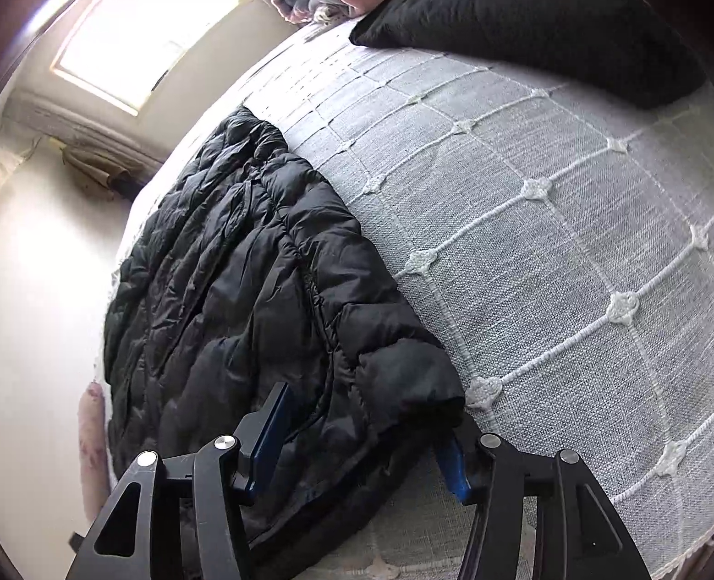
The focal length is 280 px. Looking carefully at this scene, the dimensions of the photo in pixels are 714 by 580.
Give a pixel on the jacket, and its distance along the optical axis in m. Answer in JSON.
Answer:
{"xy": [229, 291], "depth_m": 0.171}

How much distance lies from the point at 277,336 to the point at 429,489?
103mm

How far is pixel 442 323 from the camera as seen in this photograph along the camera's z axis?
122mm

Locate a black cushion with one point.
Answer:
[540,34]

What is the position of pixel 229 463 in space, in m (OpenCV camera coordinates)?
(-0.037, 0.049, 0.064)

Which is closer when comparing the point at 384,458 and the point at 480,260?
the point at 384,458

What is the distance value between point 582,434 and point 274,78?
0.769m

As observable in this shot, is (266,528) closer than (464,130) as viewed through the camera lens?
Yes

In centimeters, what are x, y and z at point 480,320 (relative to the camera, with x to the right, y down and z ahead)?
(5.3, 1.3, 11.2)

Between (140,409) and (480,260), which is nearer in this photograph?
(480,260)

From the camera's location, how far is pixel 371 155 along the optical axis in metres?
0.191

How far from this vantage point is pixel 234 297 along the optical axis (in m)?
0.166

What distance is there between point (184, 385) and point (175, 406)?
0.063ft

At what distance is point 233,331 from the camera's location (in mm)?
161

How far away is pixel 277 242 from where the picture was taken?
0.166m

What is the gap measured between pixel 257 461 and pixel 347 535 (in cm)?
8.4

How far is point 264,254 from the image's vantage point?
0.536ft

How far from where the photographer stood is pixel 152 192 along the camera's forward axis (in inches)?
36.74

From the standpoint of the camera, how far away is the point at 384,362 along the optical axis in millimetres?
95
